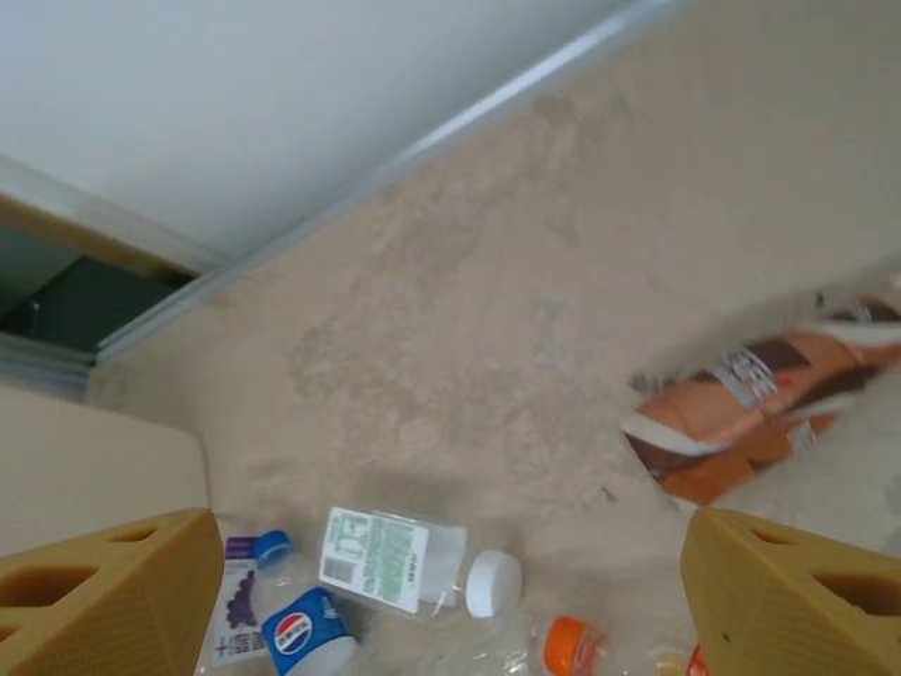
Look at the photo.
Should someone behind the camera, looking the same way, grab the orange-brown bottle near [760, 409] with their left or right hand to avoid reaching across their body? -> Right
Suppose something hits the orange-brown bottle near [760, 409] on the side next to the white-label bottle near [396, 562]. Does the orange-brown bottle near [760, 409] move right or left in the image? -> Right
